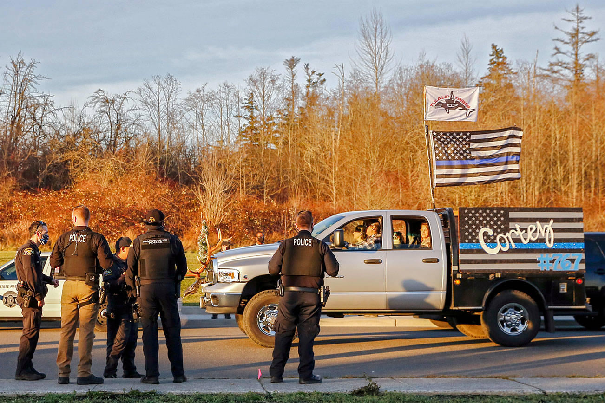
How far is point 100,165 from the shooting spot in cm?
4100

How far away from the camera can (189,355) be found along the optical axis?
31.0ft

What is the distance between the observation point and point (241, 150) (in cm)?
4141

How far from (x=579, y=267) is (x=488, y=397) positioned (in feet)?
16.0

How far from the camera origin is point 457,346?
416 inches

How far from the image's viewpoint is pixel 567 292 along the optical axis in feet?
33.6

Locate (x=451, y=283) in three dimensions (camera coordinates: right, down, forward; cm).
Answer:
(246, 136, 1016)

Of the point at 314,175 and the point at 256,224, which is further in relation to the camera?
the point at 314,175

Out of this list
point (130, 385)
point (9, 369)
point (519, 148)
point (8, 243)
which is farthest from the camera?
point (8, 243)

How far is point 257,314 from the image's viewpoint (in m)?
9.80

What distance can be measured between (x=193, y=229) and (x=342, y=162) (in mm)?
10594

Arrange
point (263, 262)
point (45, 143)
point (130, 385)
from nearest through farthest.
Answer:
1. point (130, 385)
2. point (263, 262)
3. point (45, 143)

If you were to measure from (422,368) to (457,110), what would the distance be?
7.95 metres

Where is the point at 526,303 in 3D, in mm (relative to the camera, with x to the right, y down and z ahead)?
(3692, 1683, 10195)

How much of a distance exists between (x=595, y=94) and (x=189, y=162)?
96.0 ft

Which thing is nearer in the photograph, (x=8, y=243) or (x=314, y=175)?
(x=8, y=243)

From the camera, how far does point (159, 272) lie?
6918 millimetres

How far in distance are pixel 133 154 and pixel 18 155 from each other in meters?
7.60

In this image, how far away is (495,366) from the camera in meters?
8.62

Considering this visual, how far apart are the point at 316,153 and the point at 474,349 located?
1279 inches

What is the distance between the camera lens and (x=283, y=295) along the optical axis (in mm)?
7270

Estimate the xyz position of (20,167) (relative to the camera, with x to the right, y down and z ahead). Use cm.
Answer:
(-1938, -235, 4250)

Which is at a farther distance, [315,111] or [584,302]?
[315,111]
